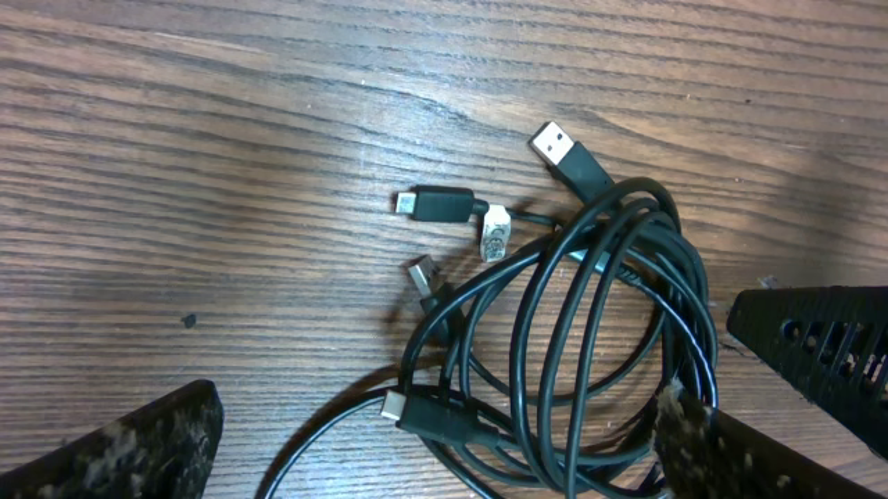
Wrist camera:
<question>Suppose this photo were printed on window glass so it reads correctly from indoors. Seen from indoors, is the smaller black plug at pixel x=433, y=205 to the right or left of the flat USB plug at pixel x=569, y=153?</question>
<answer>left</answer>
<question>If a sheet slid horizontally across the camera's lens and covered the flat USB plug at pixel x=569, y=153 before the smaller black plug at pixel x=433, y=205, which side did it come in from, right or left?</question>
<answer>right</answer>
